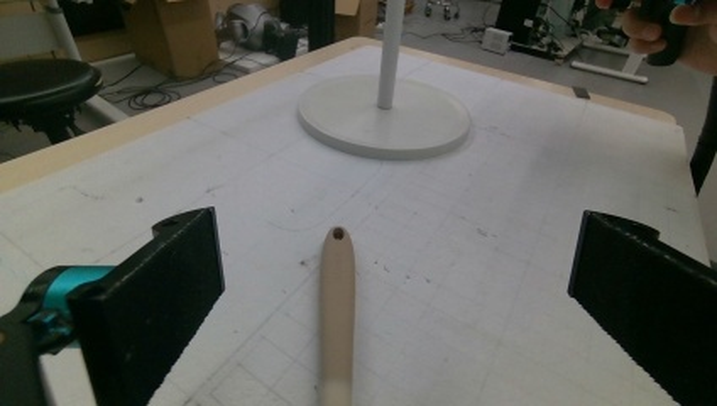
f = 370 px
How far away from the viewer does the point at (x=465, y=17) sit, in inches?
139.6 inches.
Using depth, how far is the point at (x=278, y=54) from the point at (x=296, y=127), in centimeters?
214.8 centimeters.
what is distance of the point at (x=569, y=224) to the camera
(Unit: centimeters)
31.7 centimeters.
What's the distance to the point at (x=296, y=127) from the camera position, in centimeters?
41.7 centimeters.
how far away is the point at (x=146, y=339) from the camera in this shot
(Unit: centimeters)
6.2 centimeters.
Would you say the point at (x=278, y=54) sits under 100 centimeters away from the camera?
No.
